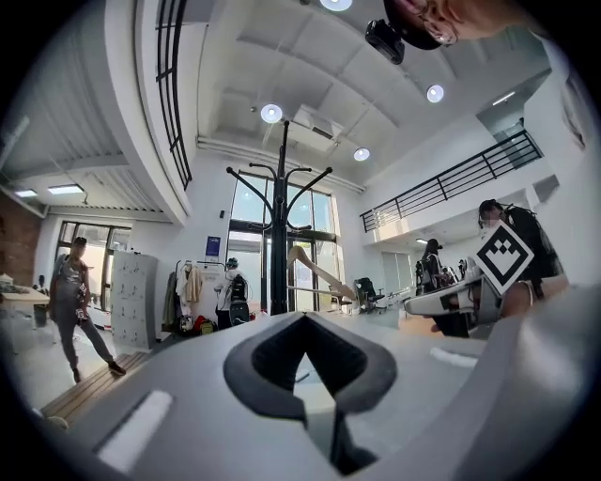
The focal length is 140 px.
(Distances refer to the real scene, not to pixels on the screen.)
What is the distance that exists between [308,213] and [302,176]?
1190 mm

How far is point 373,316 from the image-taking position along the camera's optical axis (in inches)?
123.99

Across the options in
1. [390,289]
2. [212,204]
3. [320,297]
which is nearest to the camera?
[212,204]

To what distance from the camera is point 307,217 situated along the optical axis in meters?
4.21

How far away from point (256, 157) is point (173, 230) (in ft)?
8.77

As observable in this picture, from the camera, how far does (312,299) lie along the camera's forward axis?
3.57 meters

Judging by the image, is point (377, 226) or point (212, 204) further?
point (377, 226)

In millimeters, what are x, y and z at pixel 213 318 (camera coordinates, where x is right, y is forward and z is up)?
(-1708, 2279, -1537)

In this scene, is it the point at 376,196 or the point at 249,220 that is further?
the point at 376,196

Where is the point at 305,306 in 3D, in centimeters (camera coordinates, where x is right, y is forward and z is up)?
(10.0, 342.8, -171.8)

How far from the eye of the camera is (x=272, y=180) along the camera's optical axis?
4.02 metres

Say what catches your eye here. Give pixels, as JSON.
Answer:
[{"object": "hanger", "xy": [315, 267]}]

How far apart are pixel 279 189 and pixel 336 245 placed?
4.11m

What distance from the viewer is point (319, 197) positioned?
4.70 meters

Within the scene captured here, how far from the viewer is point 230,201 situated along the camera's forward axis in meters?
3.11

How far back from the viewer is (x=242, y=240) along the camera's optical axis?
3.18 m

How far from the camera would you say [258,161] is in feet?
11.54

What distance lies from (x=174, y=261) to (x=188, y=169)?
6.508ft
